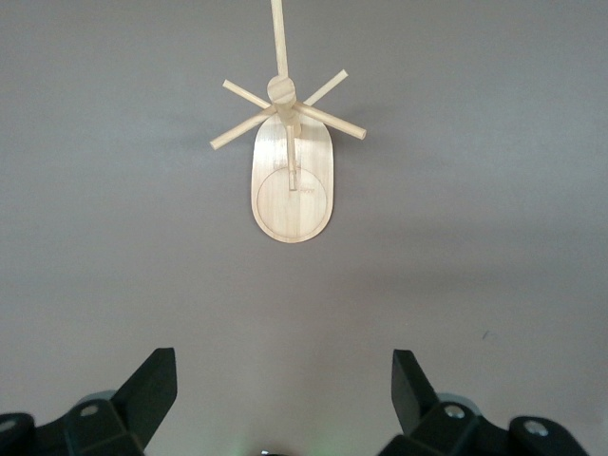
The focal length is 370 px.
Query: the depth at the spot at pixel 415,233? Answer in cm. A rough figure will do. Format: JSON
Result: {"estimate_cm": 64}
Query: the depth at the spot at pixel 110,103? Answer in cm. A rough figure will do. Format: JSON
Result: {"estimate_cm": 61}
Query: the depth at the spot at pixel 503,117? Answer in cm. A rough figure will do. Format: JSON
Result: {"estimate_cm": 61}
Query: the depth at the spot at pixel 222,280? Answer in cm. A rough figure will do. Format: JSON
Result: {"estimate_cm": 65}
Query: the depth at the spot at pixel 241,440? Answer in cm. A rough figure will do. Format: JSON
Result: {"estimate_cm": 70}
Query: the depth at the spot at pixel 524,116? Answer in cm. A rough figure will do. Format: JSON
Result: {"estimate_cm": 61}
